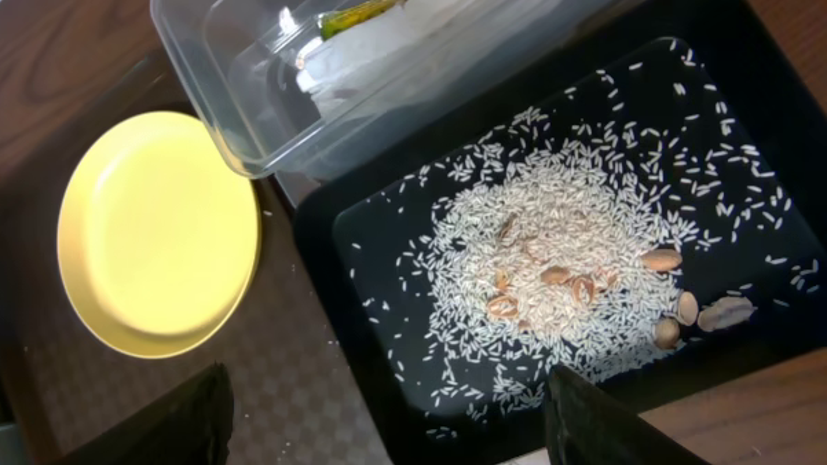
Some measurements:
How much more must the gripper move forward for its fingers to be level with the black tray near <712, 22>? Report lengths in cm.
Approximately 19.9 cm.
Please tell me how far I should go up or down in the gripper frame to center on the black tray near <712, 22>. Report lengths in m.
It's 0.079 m up.
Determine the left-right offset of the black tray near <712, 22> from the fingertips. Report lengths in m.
Maybe 0.179 m to the right.
